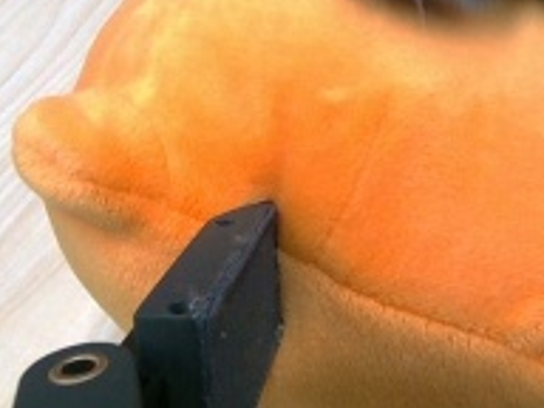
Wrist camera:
<question>How far from the camera would you say point (x=52, y=321) is? In centimeters, please.</question>
<answer>20.9 centimeters</answer>
<question>I'd like to know how much farther point (x=55, y=259) is than point (x=483, y=52) from where the camera is. In centimeters, please.</question>
<answer>13.1 centimeters</answer>
<question>What's the as-the-crow-flies distance from point (x=208, y=4) to point (x=55, y=259)? In centimeters, please.</question>
<answer>14.9 centimeters</answer>
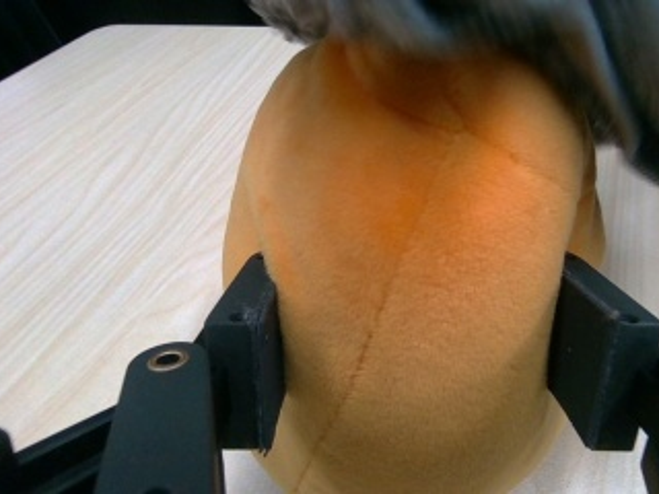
<question>How far from the camera would you say point (x=328, y=457) is? In centimeters, please.</question>
<answer>8.1 centimeters</answer>
<question>I'd like to know how much farther point (x=85, y=151) is than point (x=143, y=313) from where the camera is. In centimeters, please.</question>
<answer>12.0 centimeters</answer>
<question>What's the as-the-crow-flies distance from point (x=590, y=412) to point (x=540, y=134)? In centimeters, please.</question>
<answer>4.9 centimeters</answer>
